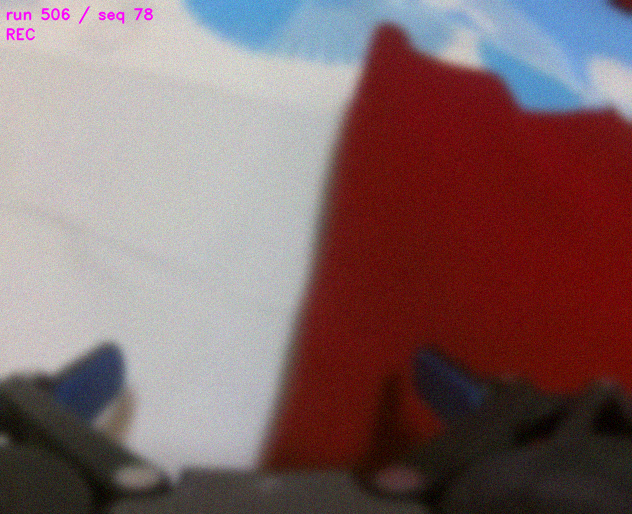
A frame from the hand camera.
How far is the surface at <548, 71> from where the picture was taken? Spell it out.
Forty-one centimetres
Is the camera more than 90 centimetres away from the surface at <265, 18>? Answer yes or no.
No
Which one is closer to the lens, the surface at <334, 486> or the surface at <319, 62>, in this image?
The surface at <334, 486>
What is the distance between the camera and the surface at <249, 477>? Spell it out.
Six centimetres
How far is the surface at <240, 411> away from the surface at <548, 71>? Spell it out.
Forty-four centimetres
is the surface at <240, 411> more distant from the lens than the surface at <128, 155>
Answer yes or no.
No
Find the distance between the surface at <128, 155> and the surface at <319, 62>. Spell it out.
Sixteen centimetres
